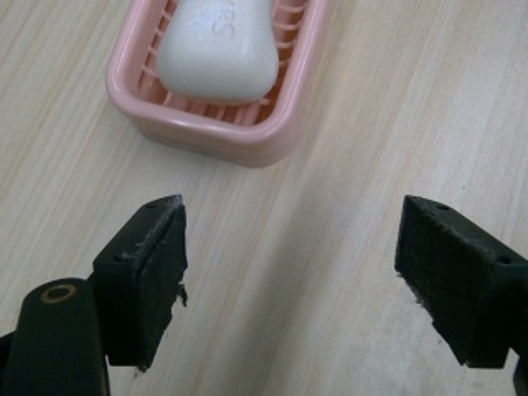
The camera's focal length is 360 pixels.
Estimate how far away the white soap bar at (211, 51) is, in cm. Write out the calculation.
Real size ~ 4.7 cm
Edge pixels: (159, 51), (276, 51)
Size in pixels = 276 - 159 = 117 px
Distance from the camera = focal length * real size / size in pixels = 360 * 4.7 / 117 = 14.5 cm
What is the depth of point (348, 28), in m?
0.185
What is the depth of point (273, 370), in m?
0.162
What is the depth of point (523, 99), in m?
0.173
